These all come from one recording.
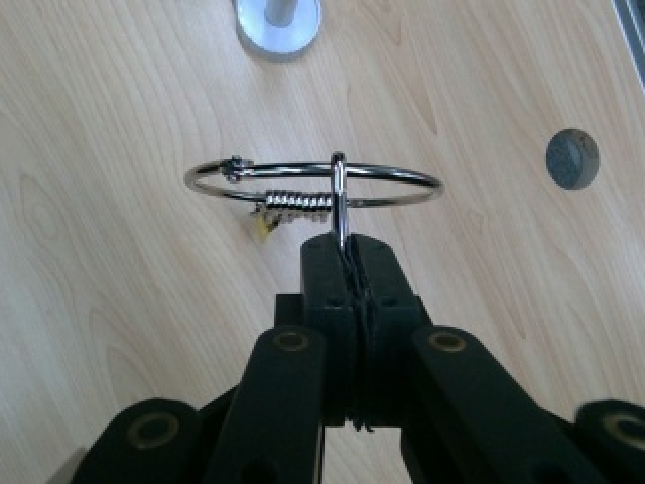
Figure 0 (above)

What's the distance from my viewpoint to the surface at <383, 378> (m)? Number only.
0.081

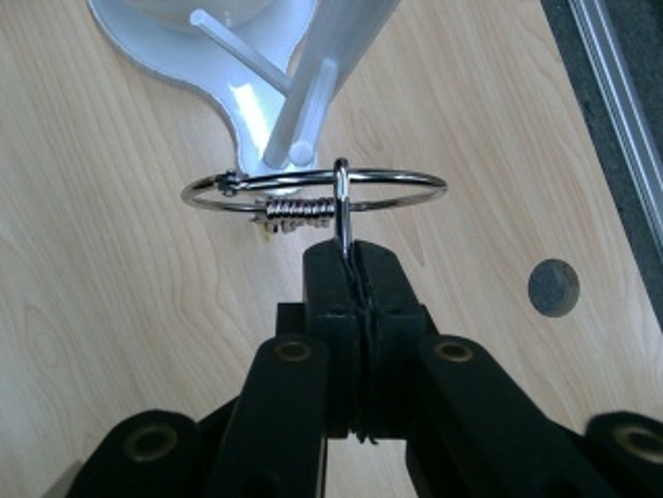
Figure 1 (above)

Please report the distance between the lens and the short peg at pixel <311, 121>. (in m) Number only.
0.128

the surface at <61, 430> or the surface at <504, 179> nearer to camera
surface at <61, 430>

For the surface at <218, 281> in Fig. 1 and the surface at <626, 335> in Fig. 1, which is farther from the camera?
surface at <626, 335> in Fig. 1

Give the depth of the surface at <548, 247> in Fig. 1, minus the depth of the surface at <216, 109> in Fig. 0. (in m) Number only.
0.090

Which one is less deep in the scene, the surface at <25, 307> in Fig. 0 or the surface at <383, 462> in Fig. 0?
surface at <25, 307> in Fig. 0

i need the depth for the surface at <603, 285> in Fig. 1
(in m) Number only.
0.408

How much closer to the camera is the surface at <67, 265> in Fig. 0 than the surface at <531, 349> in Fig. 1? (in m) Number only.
0.104

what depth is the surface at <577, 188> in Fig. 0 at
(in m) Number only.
0.371

